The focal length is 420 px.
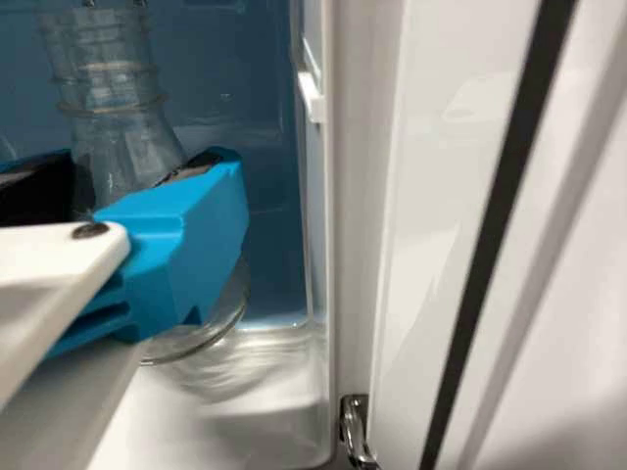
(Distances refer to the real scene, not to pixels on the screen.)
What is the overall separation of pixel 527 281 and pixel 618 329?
16 mm

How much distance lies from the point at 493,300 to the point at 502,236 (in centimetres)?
1.5

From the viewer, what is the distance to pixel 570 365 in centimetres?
8.1

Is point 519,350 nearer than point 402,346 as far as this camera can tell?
Yes

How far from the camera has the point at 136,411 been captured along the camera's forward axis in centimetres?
21.3

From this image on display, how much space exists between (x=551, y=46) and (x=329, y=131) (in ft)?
0.177

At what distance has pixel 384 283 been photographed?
124 millimetres

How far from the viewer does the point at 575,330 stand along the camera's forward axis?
0.255ft

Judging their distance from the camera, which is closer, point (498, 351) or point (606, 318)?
point (606, 318)

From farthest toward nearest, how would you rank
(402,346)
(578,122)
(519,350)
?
(402,346)
(519,350)
(578,122)

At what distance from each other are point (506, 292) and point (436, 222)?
21mm

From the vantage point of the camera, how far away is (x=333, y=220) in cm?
12.4

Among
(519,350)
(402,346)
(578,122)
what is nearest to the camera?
(578,122)

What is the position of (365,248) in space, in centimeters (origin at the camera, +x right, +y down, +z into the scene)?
(1.7, 0.4, 12.7)

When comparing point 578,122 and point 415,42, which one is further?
point 415,42

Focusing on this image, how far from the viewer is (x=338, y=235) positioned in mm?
127

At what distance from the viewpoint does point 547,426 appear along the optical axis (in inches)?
3.50

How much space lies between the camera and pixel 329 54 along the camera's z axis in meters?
0.100

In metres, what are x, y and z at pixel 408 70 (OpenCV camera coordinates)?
(0.022, -0.036, 0.094)

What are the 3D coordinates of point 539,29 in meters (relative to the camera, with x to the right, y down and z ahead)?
(0.036, -0.032, 0.067)

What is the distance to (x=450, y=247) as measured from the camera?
0.096 meters

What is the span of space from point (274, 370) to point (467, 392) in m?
0.140
